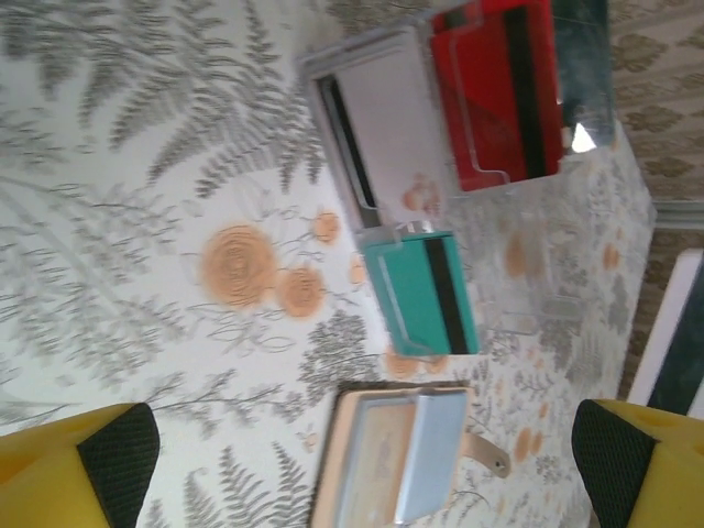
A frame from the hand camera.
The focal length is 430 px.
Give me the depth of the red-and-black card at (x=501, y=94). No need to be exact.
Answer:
about 22 cm
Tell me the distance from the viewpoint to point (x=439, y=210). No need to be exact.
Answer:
about 23 cm
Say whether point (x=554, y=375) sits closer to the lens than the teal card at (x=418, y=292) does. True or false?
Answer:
false
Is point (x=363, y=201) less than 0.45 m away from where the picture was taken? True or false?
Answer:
true
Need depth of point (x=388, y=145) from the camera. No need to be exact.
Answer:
about 22 cm
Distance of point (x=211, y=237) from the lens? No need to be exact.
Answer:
about 20 cm
